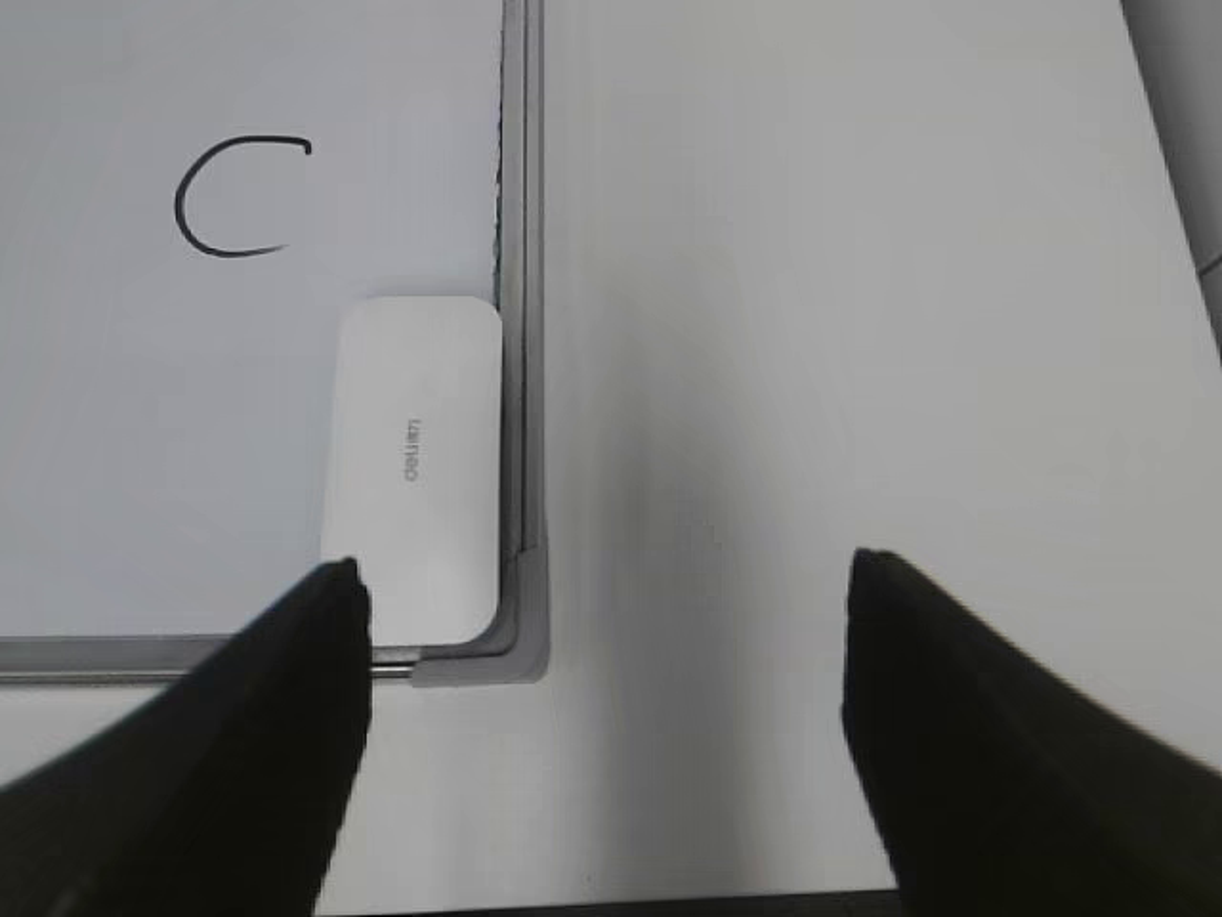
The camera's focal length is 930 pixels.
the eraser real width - 63 mm
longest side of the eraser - 135 mm
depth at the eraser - 340 mm
